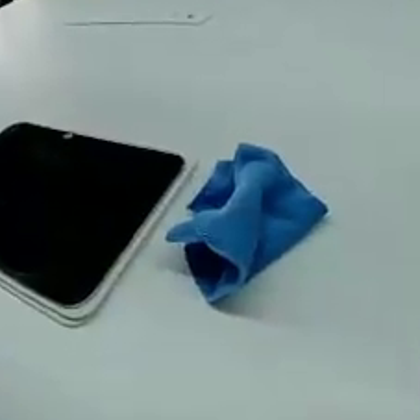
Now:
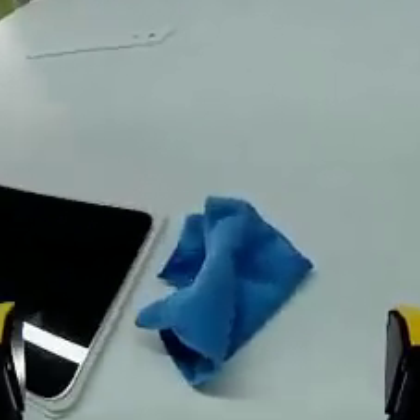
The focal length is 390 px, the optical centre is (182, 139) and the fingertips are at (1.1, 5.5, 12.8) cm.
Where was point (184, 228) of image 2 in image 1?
[214, 169]
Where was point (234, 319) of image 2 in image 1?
[256, 248]
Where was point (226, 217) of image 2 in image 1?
[255, 161]
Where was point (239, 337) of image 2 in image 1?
[260, 262]
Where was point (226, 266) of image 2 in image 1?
[255, 195]
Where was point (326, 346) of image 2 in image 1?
[337, 282]
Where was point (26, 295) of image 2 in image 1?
[52, 220]
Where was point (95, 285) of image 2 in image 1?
[122, 215]
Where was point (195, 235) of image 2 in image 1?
[225, 175]
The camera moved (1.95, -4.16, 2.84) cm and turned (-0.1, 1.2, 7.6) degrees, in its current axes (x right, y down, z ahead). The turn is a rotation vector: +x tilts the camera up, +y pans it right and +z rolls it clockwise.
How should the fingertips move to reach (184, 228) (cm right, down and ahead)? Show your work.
Same point in image 1: (214, 169)
Lens distortion: small
Corrected for the turn = (214, 169) rotated by (0.1, -1.2, -7.6) degrees = (209, 164)
Shift in y = 164 - 228 = -64 px
Pixels from centre = 164 - 139 = 25 px
Depth = (focal length * move down - pixels from centre * move ahead) / shift = (390 * (-4.16) - 25 * 2.84) / (-64) = (-1622.4 - 71) / (-64) = -1693.4 / (-64) = 26.5 cm
Right of the camera: about 0.1 cm
Down from the camera: about 6.2 cm
Offset = (right, down, depth) - fingertips = (0.1, 6.2, 26.5) - (1.1, 5.5, 12.8) = (-1.0, 0.7, 13.7) cm
Would the fingertips close on that exact spot? no
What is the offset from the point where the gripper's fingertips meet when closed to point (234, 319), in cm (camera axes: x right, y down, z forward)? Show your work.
Same point in image 1: (256, 248)
Lens distortion: too large to triangulate
Depth: about 20.6 cm
Right of the camera: about 3.0 cm
Down from the camera: about 10.4 cm
Offset = (right, down, depth) - fingertips = (3.0, 10.4, 20.6) - (1.1, 5.5, 12.8) = (1.9, 4.9, 7.8) cm
Would the fingertips close on that exact spot? no
